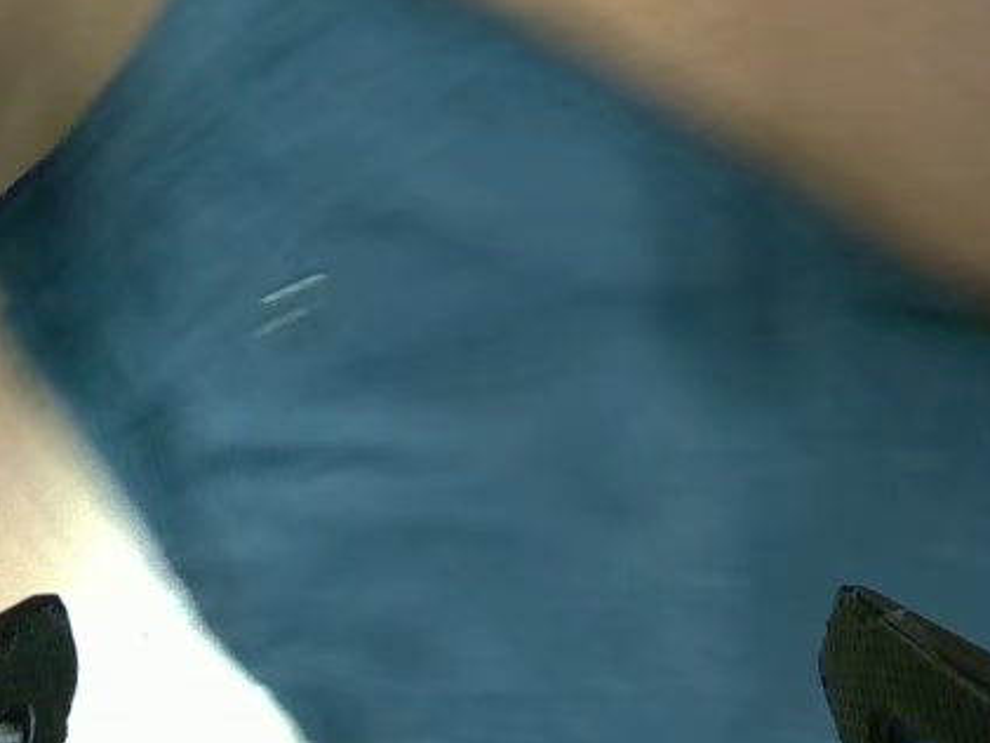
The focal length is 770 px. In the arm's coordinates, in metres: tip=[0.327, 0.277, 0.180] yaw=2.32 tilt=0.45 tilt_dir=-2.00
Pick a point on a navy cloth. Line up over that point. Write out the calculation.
Navy cloth: at (520, 464)
Going straight down, the gripper lands at: (539, 463)
Offset right in the image ≈ -0.007 m
Offset up in the image ≈ 0.000 m
Image right, in the arm's axes = (cos(yaw), sin(yaw)) = (cos(2.32), sin(2.32)) = (-0.681, 0.732)
Image up, in the arm's axes = (-sin(yaw), cos(yaw)) = (-0.732, -0.681)
Move = offset right × image right + offset up × image up = -0.007 × (-0.681, 0.732) + 0.000 × (-0.732, -0.681) = (0.005, -0.005) m
Goal = tip + move = (0.327, 0.277) + (0.005, -0.005) = (0.332, 0.272) m
Length of the move = √(0.005² + (-0.005)²) = 0.007 m
Lined up already (within 0.02 m)? 0.007 < 0.02, so yes
